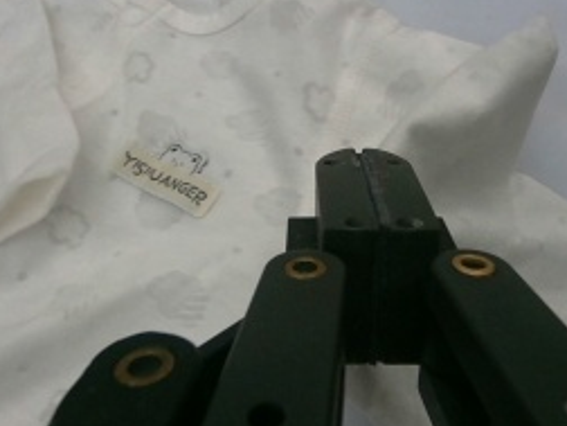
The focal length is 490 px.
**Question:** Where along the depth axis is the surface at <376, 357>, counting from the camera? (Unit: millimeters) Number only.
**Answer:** 86

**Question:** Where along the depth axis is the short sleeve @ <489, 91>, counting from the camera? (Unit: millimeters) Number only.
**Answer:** 119

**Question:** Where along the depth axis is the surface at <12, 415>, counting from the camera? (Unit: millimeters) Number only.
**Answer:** 149

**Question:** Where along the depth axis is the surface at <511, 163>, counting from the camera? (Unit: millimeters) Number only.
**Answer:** 139

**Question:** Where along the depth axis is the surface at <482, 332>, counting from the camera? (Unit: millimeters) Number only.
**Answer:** 61

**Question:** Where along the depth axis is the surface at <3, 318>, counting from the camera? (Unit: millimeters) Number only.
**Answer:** 156

